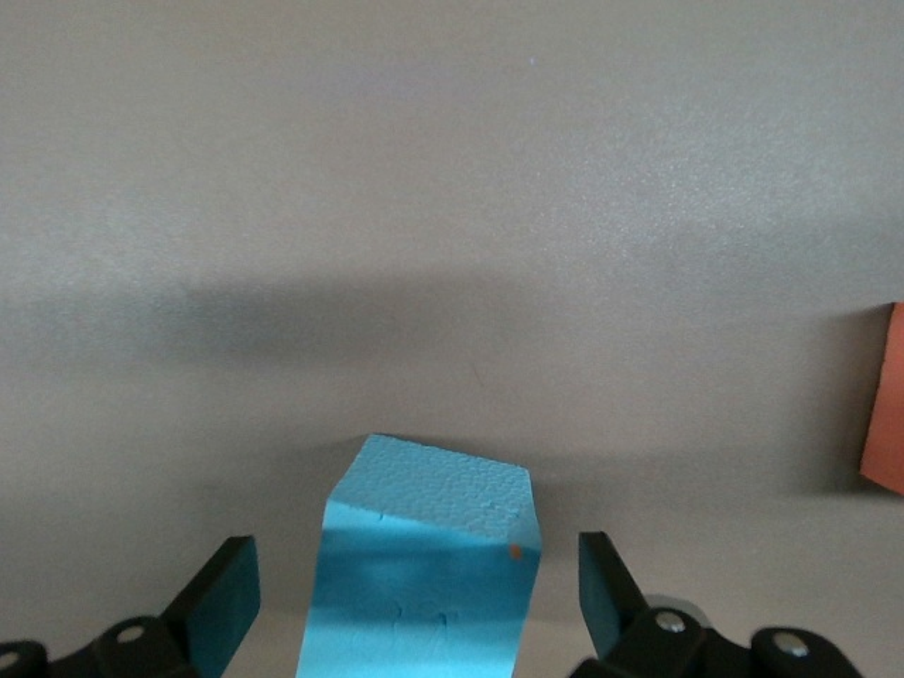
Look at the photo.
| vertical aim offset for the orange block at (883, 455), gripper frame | 19mm up |
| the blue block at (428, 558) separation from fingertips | 21mm |
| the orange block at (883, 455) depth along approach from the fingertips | 19mm |
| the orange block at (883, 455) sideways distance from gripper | 155mm right |
